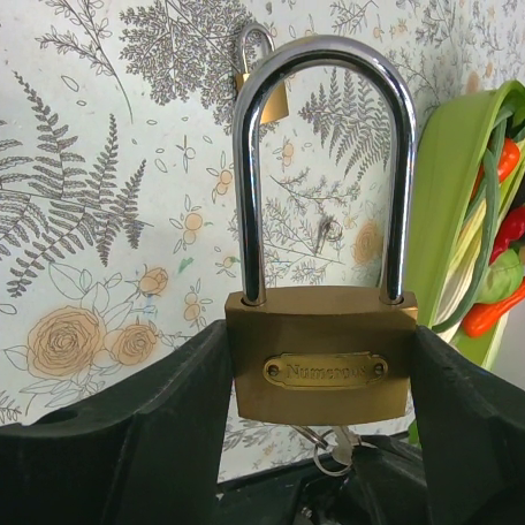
1. gripper aperture needed for the brass padlock at [320, 354] in m? Leave out the unit.
0.046
